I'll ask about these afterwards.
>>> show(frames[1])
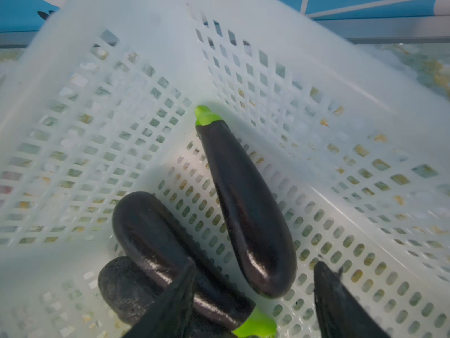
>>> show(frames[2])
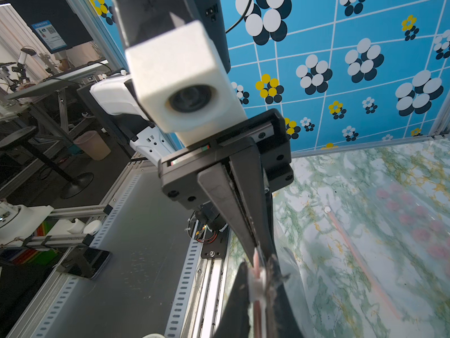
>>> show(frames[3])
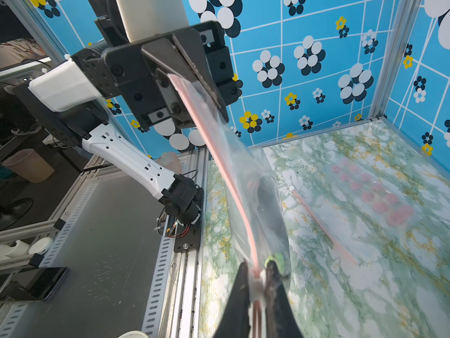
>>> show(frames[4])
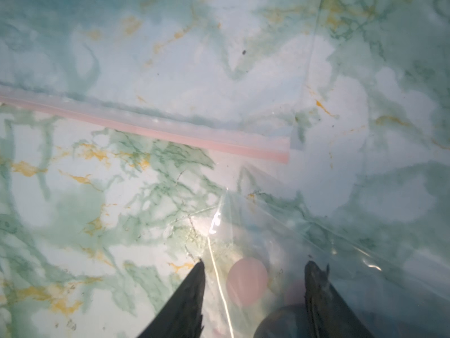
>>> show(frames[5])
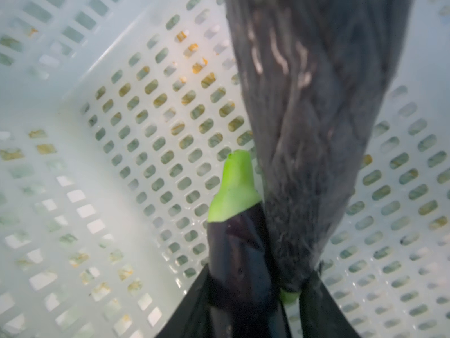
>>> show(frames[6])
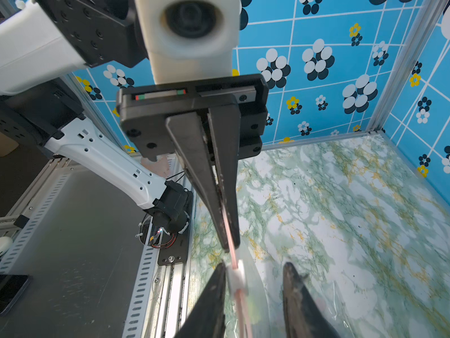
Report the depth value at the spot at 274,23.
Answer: Approx. 47.0 centimetres
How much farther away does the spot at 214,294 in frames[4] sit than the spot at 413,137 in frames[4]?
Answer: Approx. 4.0 centimetres
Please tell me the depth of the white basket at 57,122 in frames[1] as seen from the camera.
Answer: Approx. 14.0 centimetres
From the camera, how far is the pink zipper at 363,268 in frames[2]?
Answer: Approx. 39.1 centimetres
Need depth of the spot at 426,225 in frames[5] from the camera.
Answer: Approx. 9.2 centimetres
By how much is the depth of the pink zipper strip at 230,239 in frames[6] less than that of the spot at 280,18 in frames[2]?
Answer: 34.9 centimetres
